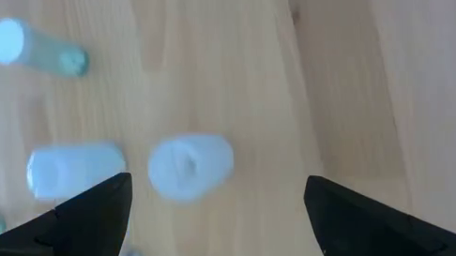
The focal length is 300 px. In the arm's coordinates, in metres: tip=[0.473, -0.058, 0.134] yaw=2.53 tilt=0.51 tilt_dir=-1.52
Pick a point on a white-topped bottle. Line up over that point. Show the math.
White-topped bottle: pixel (23, 46)
Going straight down, the gripper lands at: (254, 174)
Offset right in the image: about -0.120 m
Offset up in the image: about 0.076 m
Image right, in the arm's axes = (cos(yaw), sin(yaw)) = (cos(2.53), sin(2.53)) = (-0.819, 0.574)
Image up, in the arm's axes = (-sin(yaw), cos(yaw)) = (-0.574, -0.819)
Move = offset right * image right + offset up * image up = -0.120 * (-0.819, 0.574) + 0.076 * (-0.574, -0.819) = (0.055, -0.131) m
New position = tip + move = (0.473, -0.058) + (0.055, -0.131) = (0.528, -0.189) m
Distance to move = sqrt(0.055^2 + (-0.131)^2) = 0.142 m
Lined up already (within 0.02 m)? 0.142 >= 0.02, so no
